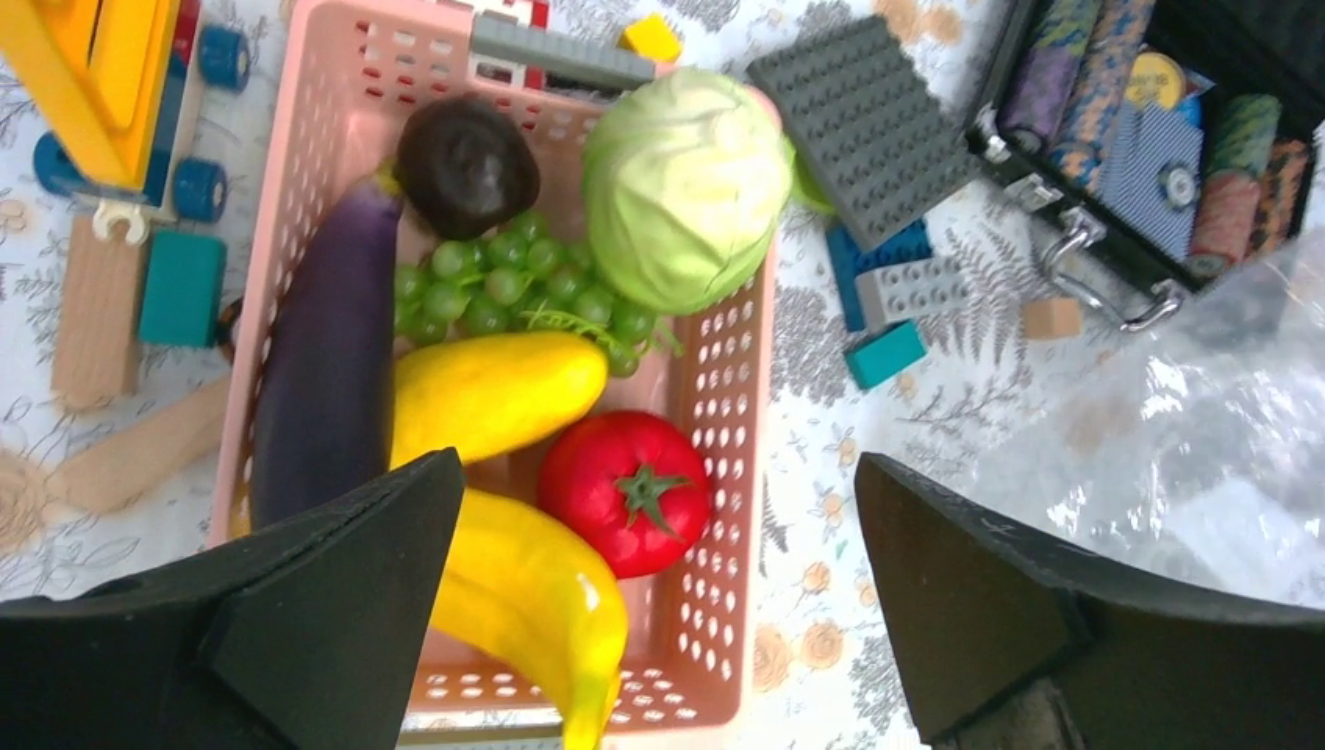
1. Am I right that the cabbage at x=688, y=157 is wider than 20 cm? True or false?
False.
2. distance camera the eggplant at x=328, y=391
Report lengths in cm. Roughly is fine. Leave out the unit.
23
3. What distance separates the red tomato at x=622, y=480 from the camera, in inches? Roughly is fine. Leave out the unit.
11
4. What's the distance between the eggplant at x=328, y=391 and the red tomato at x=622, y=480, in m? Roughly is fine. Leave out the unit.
0.12
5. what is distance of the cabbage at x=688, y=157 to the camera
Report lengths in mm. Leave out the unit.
247
